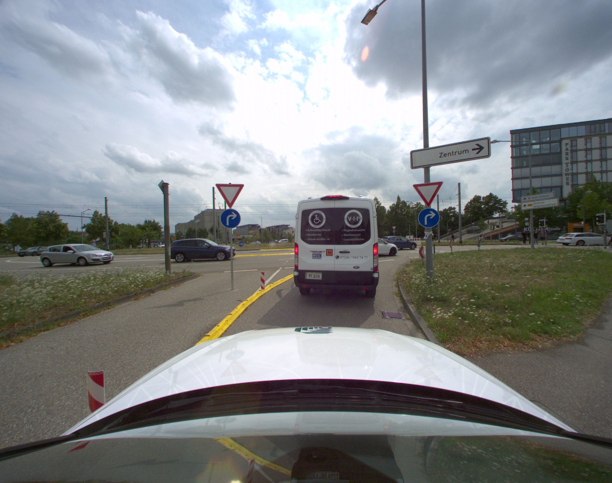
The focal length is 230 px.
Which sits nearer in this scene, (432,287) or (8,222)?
(432,287)

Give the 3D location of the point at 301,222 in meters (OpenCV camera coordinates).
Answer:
(-0.21, -0.42, 5.46)

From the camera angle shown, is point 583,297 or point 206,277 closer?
point 583,297

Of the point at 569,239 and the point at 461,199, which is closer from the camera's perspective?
the point at 569,239

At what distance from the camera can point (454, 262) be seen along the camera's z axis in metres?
11.2

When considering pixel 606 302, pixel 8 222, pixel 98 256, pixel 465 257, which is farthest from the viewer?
pixel 8 222

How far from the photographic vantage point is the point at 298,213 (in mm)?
5467

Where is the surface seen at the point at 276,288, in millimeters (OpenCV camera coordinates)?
(-1035, 1460, 7055)

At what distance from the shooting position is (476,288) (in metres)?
5.26

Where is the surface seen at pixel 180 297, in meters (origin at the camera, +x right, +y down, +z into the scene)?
(-3.46, 1.51, 6.12)

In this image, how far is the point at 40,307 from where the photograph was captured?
4343mm

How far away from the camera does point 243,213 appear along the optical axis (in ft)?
23.1

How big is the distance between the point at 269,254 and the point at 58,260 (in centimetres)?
1387

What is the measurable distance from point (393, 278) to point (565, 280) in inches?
179

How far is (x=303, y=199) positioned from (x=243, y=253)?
18563mm

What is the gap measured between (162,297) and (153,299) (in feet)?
0.73

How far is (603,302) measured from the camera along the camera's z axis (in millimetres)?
4917

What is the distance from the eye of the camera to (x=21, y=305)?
188 inches

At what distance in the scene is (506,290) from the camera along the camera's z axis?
5501 mm

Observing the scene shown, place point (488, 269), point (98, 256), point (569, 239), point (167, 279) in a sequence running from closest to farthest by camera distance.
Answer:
point (167, 279)
point (488, 269)
point (98, 256)
point (569, 239)

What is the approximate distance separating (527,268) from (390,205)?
56.2 metres

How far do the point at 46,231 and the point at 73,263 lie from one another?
52.8 metres

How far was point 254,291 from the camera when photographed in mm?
6569
